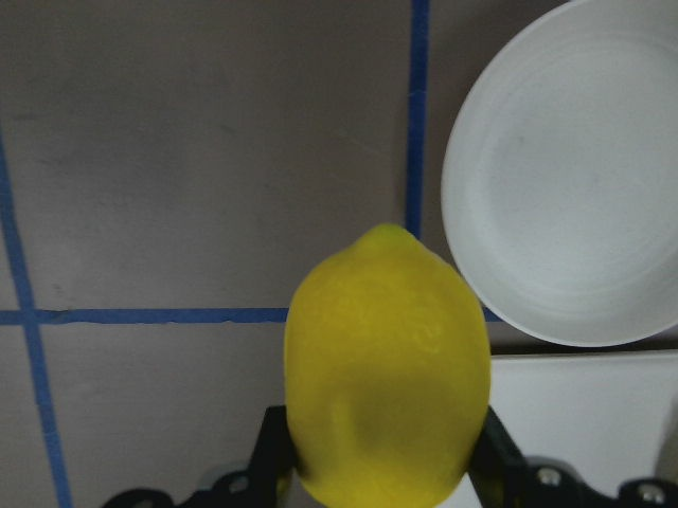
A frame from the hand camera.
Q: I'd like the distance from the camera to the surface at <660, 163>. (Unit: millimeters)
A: Roughly 293 millimeters.
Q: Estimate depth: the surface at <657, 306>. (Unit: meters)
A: Roughly 0.306 meters.
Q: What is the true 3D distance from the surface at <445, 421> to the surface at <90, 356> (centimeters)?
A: My estimate is 26.3 centimeters.
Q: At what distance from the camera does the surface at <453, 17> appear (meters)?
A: The depth is 0.267 meters.
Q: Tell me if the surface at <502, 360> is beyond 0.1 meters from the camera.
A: yes
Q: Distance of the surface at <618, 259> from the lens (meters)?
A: That's 0.309 meters.
